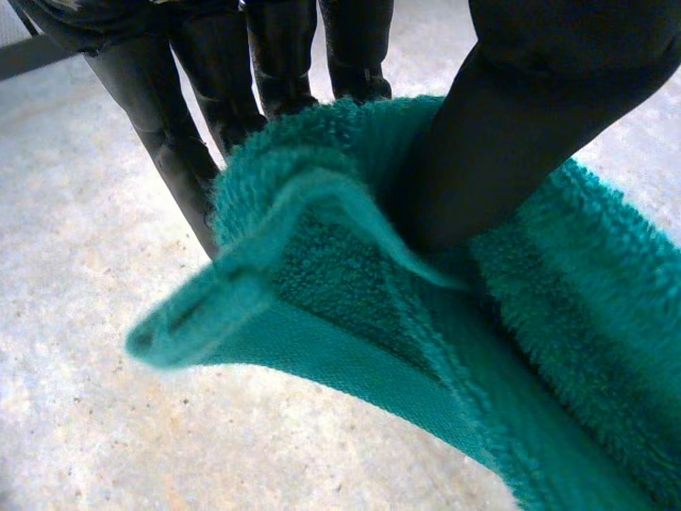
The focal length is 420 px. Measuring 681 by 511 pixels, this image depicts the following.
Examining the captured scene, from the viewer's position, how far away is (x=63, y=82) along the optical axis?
44.99 inches

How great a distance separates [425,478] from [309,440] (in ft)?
0.624

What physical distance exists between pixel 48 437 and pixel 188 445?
23.2 centimetres

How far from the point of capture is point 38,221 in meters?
0.901

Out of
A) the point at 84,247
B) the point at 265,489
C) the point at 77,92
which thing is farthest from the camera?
the point at 77,92

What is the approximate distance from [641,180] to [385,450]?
816mm

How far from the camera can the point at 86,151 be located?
3.318 ft

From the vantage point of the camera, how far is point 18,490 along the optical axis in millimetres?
637

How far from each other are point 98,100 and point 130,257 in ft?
1.759

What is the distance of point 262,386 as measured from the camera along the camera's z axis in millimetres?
714

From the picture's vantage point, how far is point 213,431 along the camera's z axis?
0.678m

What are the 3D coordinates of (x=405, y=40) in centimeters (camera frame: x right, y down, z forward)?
(19.0, -64.2, 122.2)

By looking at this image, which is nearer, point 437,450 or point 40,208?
point 437,450

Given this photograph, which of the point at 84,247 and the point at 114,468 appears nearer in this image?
the point at 114,468

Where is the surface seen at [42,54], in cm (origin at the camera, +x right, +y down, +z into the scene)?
(-84.8, -57.9, 117.3)

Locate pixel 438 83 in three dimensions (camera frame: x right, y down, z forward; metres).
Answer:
(0.263, -0.474, 1.123)

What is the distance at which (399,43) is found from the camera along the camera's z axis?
1217 mm

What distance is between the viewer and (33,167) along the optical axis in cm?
98.6

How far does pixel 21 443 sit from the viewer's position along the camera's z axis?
26.37 inches

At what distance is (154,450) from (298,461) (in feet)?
0.758

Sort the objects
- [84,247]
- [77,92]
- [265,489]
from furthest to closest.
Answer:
[77,92] > [84,247] > [265,489]

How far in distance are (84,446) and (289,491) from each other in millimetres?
340

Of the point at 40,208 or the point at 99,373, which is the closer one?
the point at 99,373
